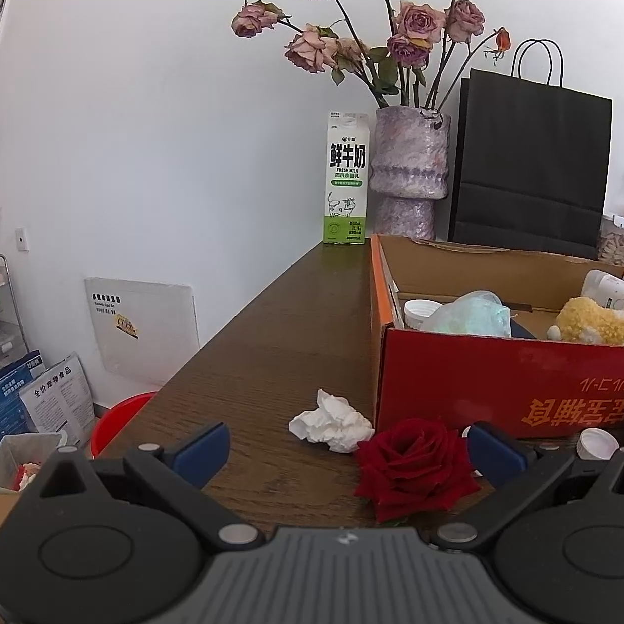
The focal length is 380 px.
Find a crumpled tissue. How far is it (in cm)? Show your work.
Pixel: (330, 423)
Edges: (318, 443), (351, 405)
Span in the image = √((351 - 318)² + (443 - 405)²) = 50 px
Actual span ≈ 2.7 cm
Distance from the camera = focal length × actual span / span in the image = 380 × 2.7 / 50 = 20.5 cm
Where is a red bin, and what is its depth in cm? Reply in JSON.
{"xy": [122, 413], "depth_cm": 85.2}
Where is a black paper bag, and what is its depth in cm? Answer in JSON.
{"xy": [533, 162], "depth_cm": 50.4}
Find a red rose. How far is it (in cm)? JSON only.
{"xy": [415, 468], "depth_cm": 15.3}
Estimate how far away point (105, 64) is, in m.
0.63
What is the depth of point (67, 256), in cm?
90.6
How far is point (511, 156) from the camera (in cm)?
51.0
